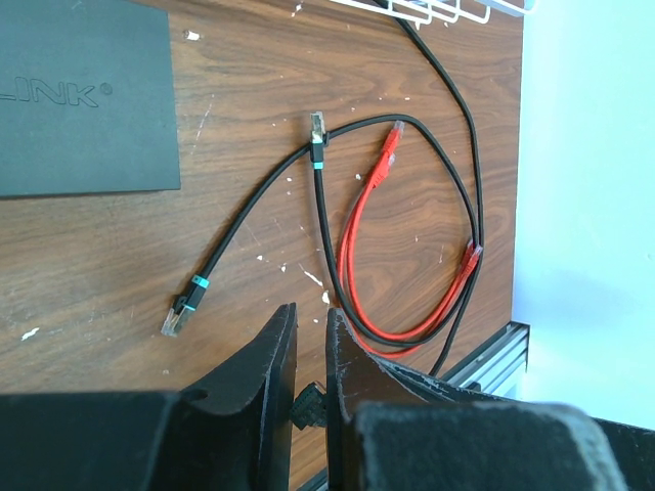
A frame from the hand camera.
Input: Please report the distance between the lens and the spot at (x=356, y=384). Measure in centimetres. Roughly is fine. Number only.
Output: 8
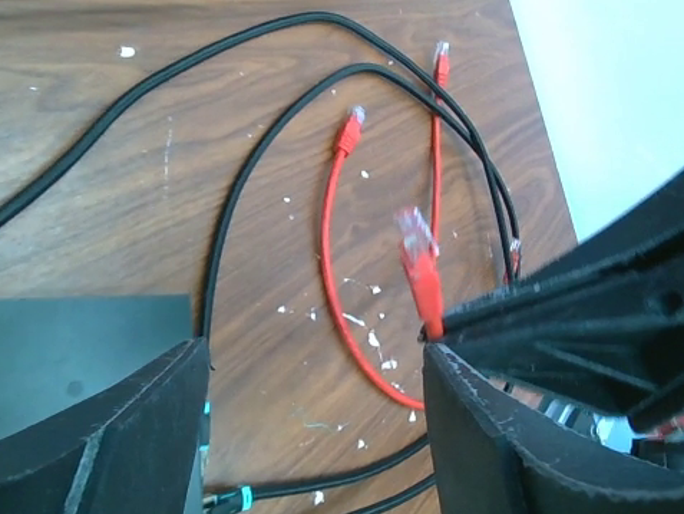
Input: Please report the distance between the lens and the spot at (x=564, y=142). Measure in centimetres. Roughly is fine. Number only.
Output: 70
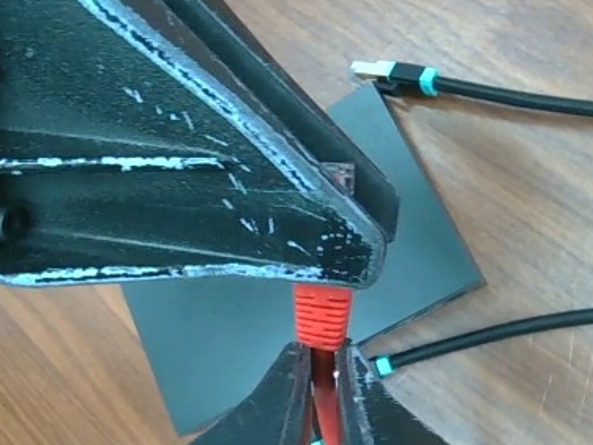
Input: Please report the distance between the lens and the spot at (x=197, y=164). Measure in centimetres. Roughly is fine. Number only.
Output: 11
